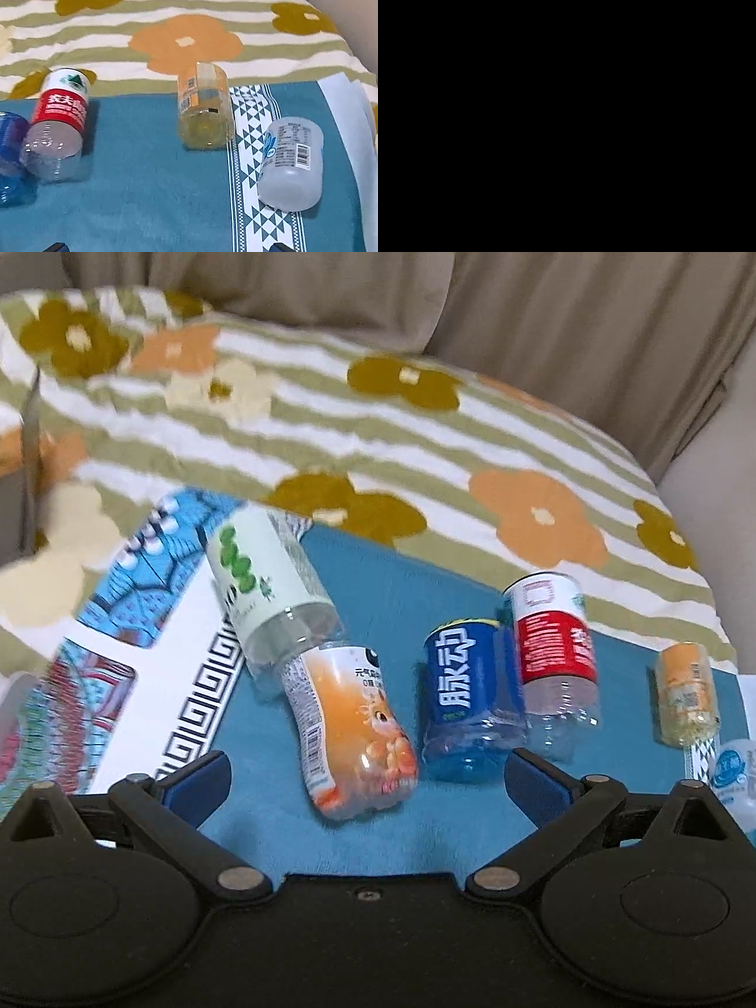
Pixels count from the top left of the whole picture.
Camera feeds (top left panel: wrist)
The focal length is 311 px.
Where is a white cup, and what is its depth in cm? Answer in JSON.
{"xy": [293, 162], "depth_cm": 24.5}
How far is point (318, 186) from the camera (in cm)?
24.5
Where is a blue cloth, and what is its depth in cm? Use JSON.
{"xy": [145, 200], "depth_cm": 30.2}
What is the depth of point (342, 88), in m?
0.352
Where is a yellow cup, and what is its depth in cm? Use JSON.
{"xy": [205, 108], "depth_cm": 28.8}
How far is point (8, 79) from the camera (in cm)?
75.3
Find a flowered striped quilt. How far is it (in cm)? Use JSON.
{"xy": [183, 13], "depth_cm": 83.0}
